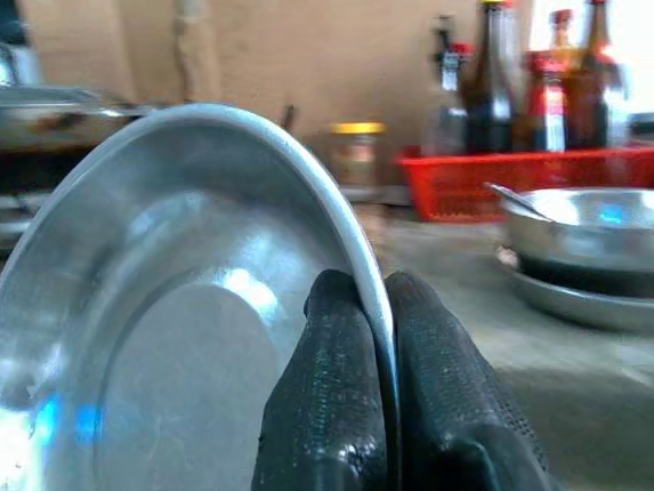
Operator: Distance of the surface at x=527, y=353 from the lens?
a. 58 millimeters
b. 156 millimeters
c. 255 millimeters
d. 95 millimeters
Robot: c
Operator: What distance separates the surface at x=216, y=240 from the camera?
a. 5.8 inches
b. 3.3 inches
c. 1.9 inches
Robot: a
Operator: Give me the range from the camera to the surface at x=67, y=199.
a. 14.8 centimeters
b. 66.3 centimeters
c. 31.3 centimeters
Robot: a
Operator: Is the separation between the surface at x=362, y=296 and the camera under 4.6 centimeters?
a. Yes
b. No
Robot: b
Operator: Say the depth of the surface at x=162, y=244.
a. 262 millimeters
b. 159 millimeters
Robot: b
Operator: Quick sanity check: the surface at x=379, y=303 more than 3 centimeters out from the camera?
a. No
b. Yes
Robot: b
